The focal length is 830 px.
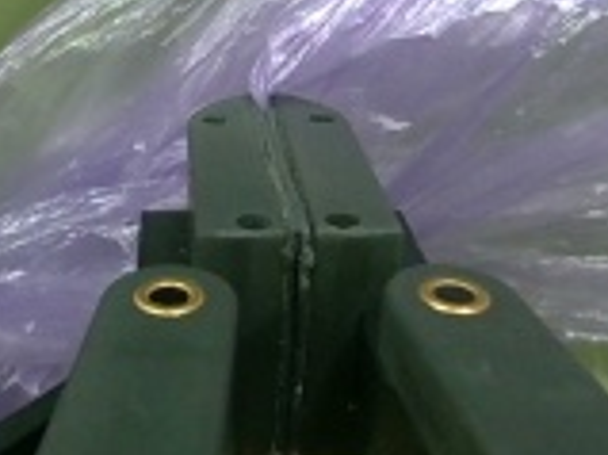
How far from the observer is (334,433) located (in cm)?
9.0

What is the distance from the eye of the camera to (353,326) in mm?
88

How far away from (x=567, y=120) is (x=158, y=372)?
7.9cm

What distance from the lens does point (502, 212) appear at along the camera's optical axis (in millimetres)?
126

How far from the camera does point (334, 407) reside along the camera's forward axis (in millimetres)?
90

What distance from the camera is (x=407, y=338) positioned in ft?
0.24

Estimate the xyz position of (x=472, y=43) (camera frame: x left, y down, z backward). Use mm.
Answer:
(-24, -27, -123)

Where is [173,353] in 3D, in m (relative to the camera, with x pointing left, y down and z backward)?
(0.011, 0.010, -0.067)

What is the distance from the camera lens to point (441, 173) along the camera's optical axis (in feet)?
0.42

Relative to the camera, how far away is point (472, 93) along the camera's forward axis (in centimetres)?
12.4

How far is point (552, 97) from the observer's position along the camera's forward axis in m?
0.12

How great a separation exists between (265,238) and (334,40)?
5.2 centimetres

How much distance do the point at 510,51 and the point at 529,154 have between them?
0.01 meters

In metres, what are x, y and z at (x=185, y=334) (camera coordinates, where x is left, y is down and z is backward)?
(0.010, 0.009, -0.070)

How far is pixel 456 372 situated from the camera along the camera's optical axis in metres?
0.07
